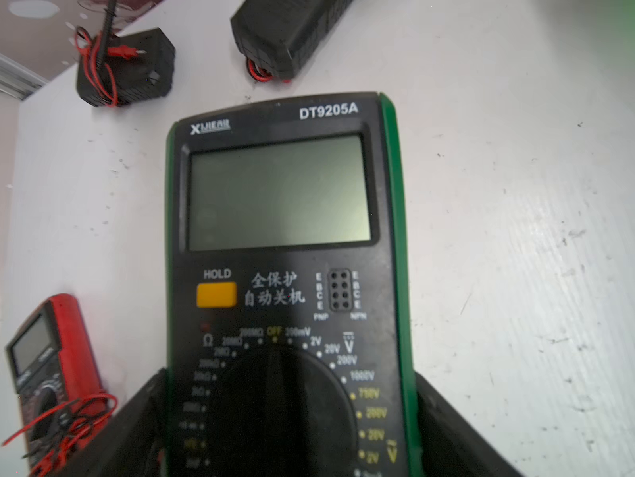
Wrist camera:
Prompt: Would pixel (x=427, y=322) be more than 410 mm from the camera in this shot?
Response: No.

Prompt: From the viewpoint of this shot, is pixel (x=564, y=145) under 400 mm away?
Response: Yes.

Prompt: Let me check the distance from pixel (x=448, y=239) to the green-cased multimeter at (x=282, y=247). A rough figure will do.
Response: About 142 mm.

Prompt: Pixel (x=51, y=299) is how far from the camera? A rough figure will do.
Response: About 266 mm.

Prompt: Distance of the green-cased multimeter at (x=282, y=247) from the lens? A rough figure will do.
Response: About 85 mm.

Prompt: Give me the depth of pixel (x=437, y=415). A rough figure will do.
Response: About 81 mm.

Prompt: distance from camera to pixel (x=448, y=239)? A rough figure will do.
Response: About 189 mm.

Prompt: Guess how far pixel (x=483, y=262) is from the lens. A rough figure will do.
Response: About 182 mm.

